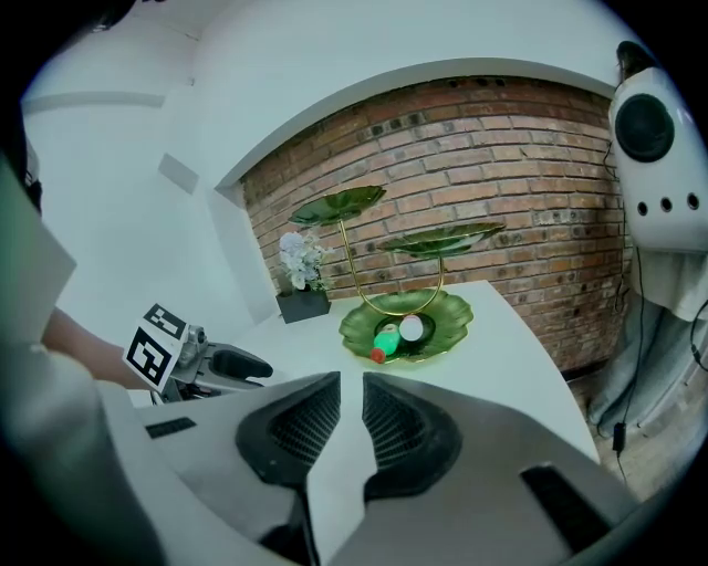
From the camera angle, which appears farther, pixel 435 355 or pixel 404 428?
pixel 435 355

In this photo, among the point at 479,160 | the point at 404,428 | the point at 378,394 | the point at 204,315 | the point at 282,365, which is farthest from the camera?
the point at 204,315

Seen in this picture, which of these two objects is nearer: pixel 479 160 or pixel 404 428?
pixel 404 428

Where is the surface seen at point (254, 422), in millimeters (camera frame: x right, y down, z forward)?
(-34, 47, 43)

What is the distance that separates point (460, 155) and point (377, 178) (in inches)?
11.51

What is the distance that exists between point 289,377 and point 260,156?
2.684 ft

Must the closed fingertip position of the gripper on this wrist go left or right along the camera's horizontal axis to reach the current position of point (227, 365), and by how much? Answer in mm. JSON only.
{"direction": "left", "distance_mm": 191}

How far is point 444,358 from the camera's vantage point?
238 millimetres

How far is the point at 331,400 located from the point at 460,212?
62.0cm

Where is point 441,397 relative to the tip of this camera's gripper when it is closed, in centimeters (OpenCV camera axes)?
(4.8, -0.1, -4.1)

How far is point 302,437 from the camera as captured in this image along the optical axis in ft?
0.218

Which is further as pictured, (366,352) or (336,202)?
(366,352)

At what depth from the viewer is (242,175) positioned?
0.679 metres

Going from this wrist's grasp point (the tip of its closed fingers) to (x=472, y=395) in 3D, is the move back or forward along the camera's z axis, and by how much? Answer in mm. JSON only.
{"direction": "forward", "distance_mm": 59}

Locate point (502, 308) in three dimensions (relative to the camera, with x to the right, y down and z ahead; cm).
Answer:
(31.4, 4.5, 28.7)

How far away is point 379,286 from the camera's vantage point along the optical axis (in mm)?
673

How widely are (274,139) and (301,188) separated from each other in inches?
8.71

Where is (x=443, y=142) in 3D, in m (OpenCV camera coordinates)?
(0.287, -0.476, 0.407)

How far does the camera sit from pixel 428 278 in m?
0.594

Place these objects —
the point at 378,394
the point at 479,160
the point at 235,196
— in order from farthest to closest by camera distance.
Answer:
the point at 235,196, the point at 479,160, the point at 378,394

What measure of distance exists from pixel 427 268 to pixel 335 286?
393mm

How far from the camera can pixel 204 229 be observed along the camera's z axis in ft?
1.859

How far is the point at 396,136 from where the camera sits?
446 millimetres

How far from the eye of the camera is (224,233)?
0.649m

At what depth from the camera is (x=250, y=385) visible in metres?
0.178

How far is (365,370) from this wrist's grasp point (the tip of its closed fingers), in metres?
0.184

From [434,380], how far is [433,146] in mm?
651
